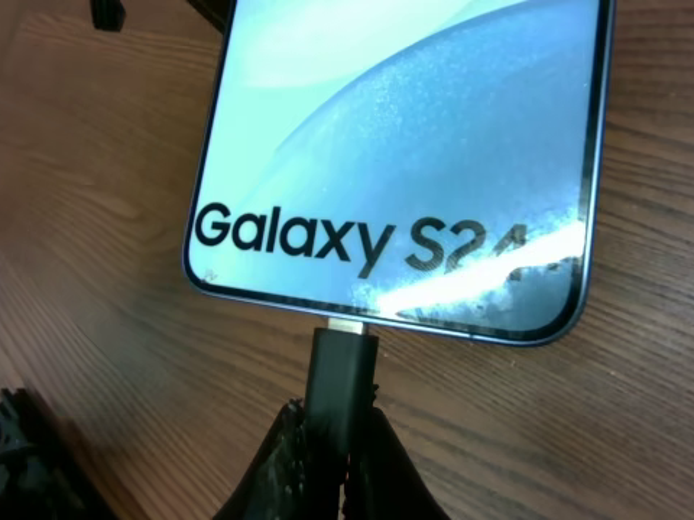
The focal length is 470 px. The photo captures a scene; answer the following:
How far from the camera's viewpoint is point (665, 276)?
20.4 centimetres

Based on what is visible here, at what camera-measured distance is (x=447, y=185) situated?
0.256 ft

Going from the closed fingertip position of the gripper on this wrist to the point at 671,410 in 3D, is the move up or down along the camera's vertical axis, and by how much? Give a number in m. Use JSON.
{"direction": "down", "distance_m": 0.028}

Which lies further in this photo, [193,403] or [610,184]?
[193,403]

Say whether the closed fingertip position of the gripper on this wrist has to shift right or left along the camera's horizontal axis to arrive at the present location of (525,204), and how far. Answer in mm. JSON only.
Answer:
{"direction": "right", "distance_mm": 28}

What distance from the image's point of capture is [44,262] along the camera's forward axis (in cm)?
48.1

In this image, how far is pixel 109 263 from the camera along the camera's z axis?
42.1 centimetres

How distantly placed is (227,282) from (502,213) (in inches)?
2.03

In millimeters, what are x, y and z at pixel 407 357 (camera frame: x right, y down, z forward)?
(33, 53, 257)

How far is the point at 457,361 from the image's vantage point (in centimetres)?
24.3

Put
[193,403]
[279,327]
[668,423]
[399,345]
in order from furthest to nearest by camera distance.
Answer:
[193,403]
[279,327]
[399,345]
[668,423]

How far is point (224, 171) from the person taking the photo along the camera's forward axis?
9.4cm

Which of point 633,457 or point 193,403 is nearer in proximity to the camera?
point 633,457

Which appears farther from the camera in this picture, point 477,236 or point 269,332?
point 269,332

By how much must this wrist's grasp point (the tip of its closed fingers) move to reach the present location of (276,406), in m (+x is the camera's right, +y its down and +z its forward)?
(-0.044, 0.057, 0.199)

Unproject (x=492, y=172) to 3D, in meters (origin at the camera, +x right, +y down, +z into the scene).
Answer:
(0.024, -0.014, 0.076)

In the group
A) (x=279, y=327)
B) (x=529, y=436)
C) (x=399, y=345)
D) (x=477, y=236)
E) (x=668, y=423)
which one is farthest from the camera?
(x=279, y=327)

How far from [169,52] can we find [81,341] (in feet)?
0.926

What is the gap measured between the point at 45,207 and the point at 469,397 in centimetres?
49.2

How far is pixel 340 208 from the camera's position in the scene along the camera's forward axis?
3.31 inches

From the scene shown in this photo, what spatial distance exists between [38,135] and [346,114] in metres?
0.609

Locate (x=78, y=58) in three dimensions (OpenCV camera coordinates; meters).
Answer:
(-0.315, -0.237, 0.546)

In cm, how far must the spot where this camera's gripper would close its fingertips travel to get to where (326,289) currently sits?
3.2

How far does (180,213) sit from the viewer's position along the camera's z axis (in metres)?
0.385

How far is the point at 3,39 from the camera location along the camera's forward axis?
66.9 cm

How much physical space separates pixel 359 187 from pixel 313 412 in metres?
0.040

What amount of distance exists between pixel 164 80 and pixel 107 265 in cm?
18.1
